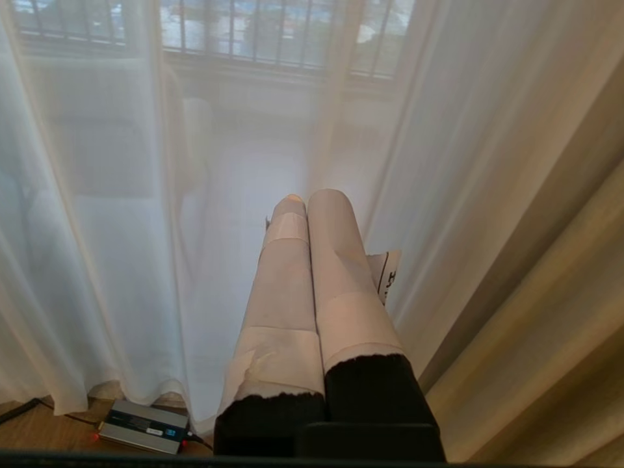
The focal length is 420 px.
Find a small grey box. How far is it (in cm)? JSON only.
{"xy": [145, 426], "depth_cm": 110.1}
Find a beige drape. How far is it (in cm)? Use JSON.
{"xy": [603, 260], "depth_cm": 47.2}
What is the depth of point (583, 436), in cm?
58.9
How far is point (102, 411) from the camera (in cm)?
113.7
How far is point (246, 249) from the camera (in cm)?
70.4
